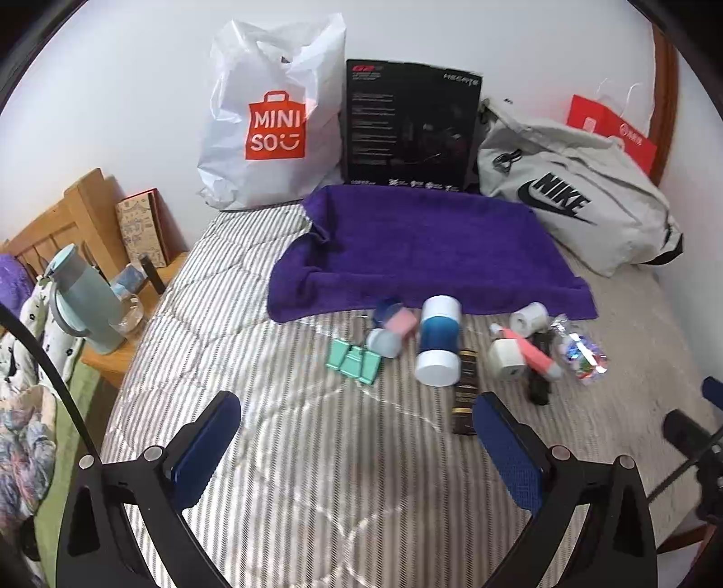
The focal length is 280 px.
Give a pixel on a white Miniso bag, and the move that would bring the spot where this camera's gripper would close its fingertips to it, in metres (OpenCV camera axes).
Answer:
[270, 118], offset (-0.117, -0.300, 0.165)

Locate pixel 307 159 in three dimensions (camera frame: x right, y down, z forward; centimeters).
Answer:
(-7.2, -22.4, 35.6)

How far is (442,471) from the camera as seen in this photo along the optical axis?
6.51 inches

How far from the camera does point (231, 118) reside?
12.07 inches

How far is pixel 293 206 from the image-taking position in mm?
414

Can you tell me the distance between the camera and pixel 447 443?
0.587 feet

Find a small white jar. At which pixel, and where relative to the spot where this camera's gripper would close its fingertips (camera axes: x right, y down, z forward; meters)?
(528, 316), offset (0.161, -0.032, 0.094)

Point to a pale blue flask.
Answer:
[86, 303]

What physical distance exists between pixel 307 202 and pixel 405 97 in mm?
223

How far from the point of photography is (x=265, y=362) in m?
0.229

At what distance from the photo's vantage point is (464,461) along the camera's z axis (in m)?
0.169

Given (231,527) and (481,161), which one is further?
(481,161)

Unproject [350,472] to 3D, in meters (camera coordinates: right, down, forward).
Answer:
(-0.004, 0.108, 0.168)

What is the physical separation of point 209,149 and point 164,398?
37.3 cm

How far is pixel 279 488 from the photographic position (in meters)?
0.159

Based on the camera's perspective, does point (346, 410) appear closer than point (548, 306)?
Yes

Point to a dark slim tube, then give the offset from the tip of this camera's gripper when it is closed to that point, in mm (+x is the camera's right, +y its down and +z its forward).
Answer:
(465, 398), offset (83, 30, 64)

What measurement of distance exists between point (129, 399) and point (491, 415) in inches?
11.63

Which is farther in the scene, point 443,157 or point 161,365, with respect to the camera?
point 443,157

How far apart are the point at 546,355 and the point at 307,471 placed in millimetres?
227

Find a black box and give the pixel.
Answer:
[411,126]

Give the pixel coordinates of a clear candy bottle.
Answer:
(580, 353)

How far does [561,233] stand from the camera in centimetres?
32.9
